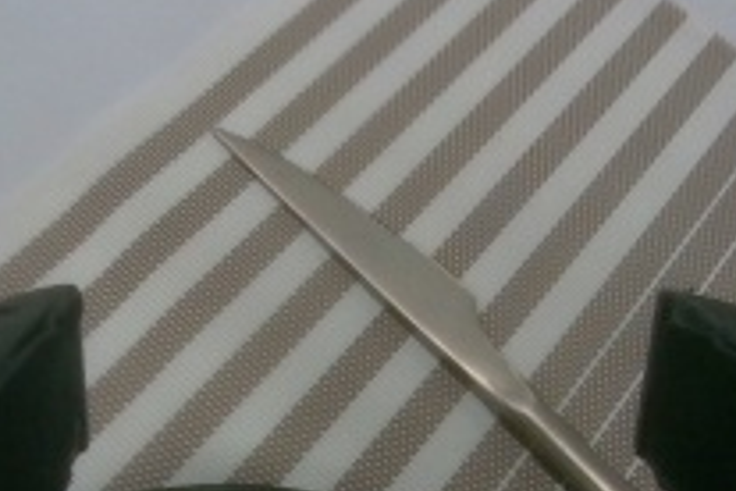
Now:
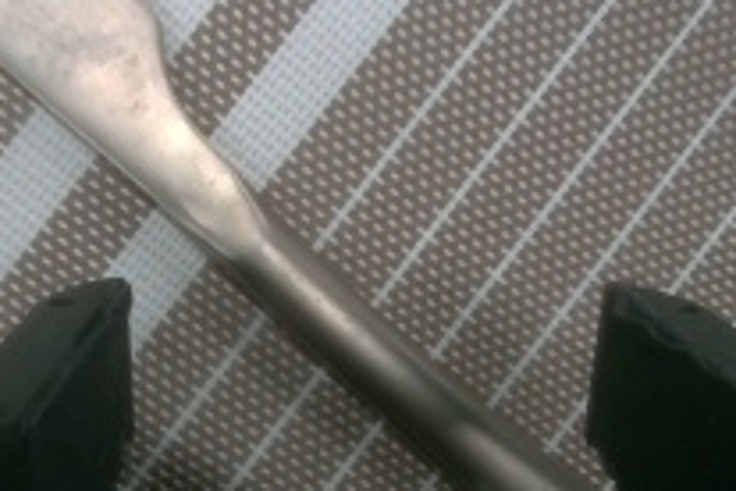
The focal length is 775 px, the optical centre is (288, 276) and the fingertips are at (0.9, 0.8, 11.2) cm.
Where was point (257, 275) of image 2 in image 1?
[522, 426]
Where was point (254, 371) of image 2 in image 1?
[523, 485]
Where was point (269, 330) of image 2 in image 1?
[530, 460]
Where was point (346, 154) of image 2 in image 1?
[572, 360]
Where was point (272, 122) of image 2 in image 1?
[531, 345]
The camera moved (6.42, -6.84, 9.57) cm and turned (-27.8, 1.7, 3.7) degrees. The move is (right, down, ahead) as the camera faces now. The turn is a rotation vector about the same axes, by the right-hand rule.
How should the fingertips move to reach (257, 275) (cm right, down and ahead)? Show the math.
In image 1: (522, 426)
Lens distortion: small
Without the rotation = (522, 426) rotated by (27.8, -1.7, -3.7) degrees = (500, 26)
Parallax in y = 26 - 275 = -249 px
Pixels from centre = 26 - 276 = -250 px
Depth = (focal length × move down - pixels from centre × move ahead) / parallax = (775 × (-6.84) - (-250) × 9.57) / (-249) = (-5301 - (-2392.5)) / (-249) = -2908.5 / (-249) = 11.7 cm
Right of the camera = (x - centre x) × depth / focal length = (257 - 288) × 11.7 / 775 = -0.5 cm
Down from the camera = (y - centre y) × depth / focal length = (275 - 276) × 11.7 / 775 = 0.0 cm
From the fingertips = (right, down, depth) - fingertips = (-0.5, 0.0, 11.7) - (0.9, 0.8, 11.2) = (-1.4, -0.8, 0.5) cm
Between the fingers? maybe
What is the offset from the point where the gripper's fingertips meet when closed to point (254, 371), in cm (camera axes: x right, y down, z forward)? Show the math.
In image 1: (523, 485)
Lens distortion: small
Without the rotation = (523, 485) rotated by (27.8, -1.7, -3.7) degrees = (497, 86)
Parallax in y = 86 - 371 = -285 px
Pixels from centre = 86 - 276 = -190 px
Depth = (focal length × move down - pixels from centre × move ahead) / parallax = (775 × (-6.84) - (-190) × 9.57) / (-285) = (-5301 - (-1818.3)) / (-285) = -3482.7 / (-285) = 12.2 cm
Right of the camera = (x - centre x) × depth / focal length = (254 - 288) × 12.2 / 775 = -0.5 cm
Down from the camera = (y - centre y) × depth / focal length = (371 - 276) × 12.2 / 775 = 1.5 cm
From the fingertips = (right, down, depth) - fingertips = (-0.5, 1.5, 12.2) - (0.9, 0.8, 11.2) = (-1.4, 0.7, 1.0) cm
Between the fingers? maybe
